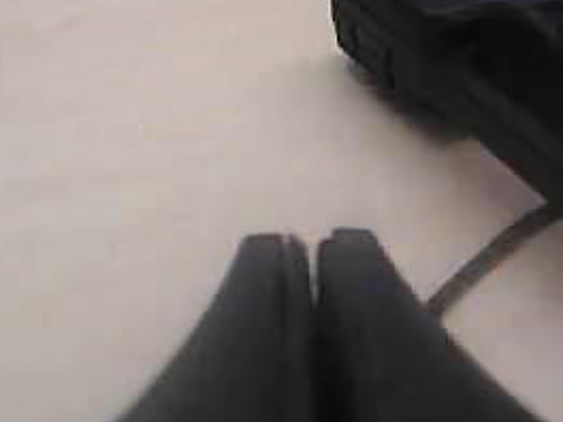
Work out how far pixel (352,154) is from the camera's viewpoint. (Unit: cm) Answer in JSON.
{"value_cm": 44.9}
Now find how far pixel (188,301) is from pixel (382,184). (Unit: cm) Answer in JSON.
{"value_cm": 9.7}
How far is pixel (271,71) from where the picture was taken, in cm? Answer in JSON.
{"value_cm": 50.7}
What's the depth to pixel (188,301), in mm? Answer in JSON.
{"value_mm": 388}
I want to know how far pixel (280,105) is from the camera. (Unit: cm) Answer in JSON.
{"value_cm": 48.2}
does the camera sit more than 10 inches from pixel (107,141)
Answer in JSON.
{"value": true}
